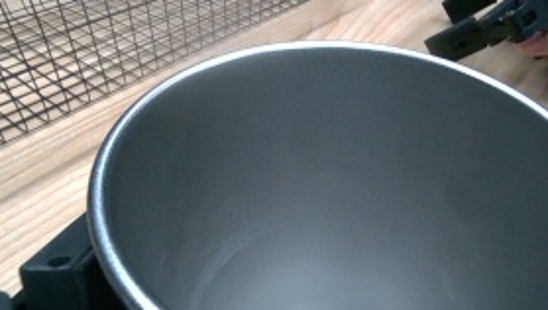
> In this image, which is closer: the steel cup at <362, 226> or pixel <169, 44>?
The steel cup at <362, 226>.
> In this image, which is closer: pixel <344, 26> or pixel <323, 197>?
Pixel <323, 197>.
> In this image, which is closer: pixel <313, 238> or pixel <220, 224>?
Pixel <220, 224>.
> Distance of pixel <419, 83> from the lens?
Approx. 9.0 centimeters.
